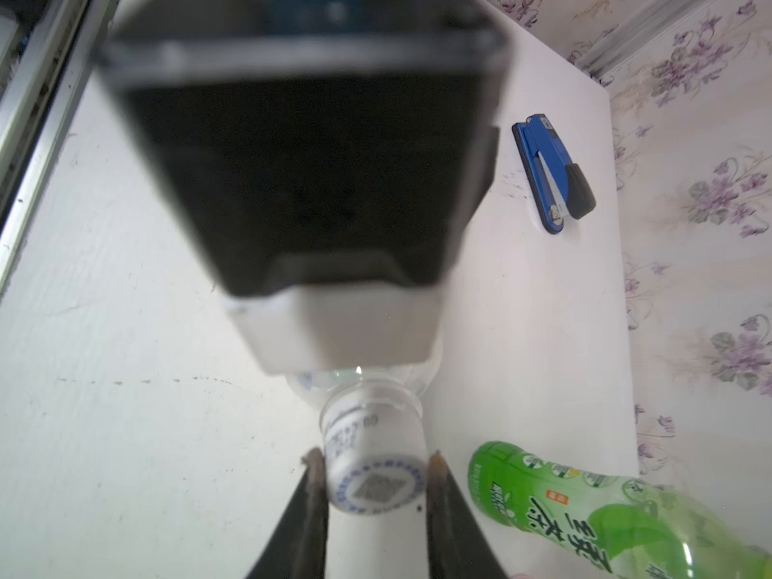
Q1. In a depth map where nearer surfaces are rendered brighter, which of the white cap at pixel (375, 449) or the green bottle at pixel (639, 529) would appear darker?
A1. the green bottle

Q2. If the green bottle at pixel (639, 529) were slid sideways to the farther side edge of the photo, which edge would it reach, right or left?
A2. left

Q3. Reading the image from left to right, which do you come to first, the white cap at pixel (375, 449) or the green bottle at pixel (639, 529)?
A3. the white cap

